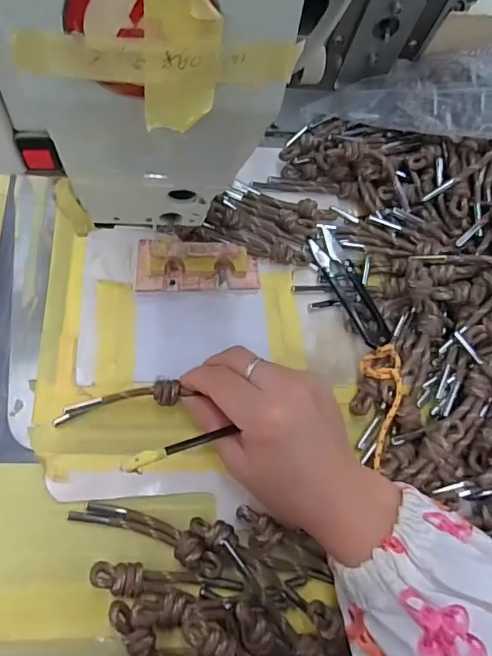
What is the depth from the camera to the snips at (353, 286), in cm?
33.9
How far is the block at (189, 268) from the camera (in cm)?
34.3
